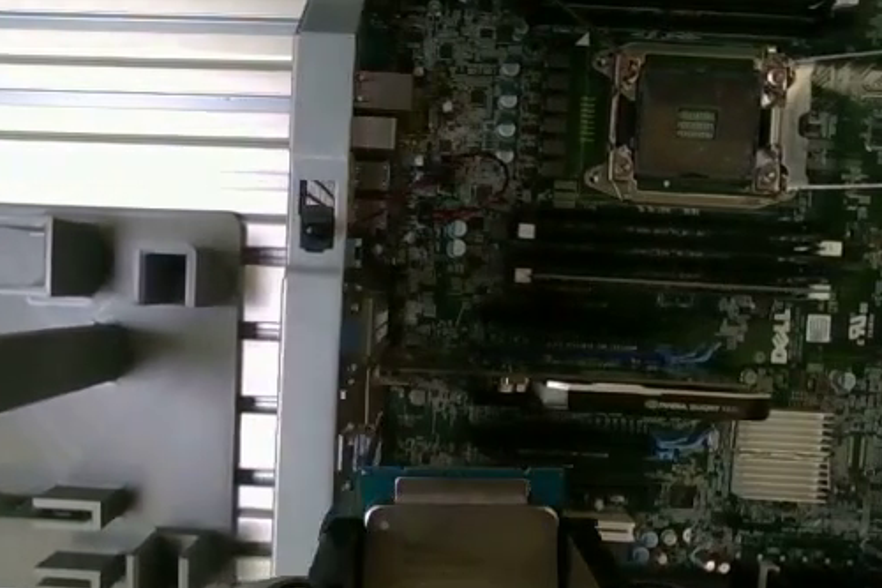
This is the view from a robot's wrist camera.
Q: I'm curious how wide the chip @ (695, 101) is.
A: about 5.9 centimeters
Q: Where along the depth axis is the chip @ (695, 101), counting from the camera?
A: about 33.3 centimeters
